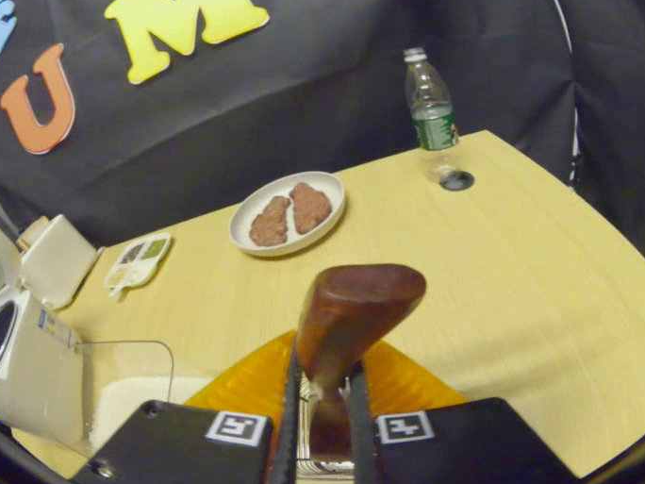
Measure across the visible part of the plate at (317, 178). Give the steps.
Real size: about 20.3 cm
Edge pixels: (229, 234), (344, 196)
Size in the image = sqrt((344 - 229)^2 + (234 - 196)^2) = 121 px
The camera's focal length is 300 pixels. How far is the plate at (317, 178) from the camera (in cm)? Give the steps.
Depth = focal length * real size / size in the image = 300 * 20.3 / 121 = 50.3 cm
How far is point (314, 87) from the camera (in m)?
0.59
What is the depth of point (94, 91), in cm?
53.9
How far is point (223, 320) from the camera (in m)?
0.35
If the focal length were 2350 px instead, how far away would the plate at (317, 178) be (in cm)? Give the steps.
Depth = focal length * real size / size in the image = 2350 * 20.3 / 121 = 394.3 cm
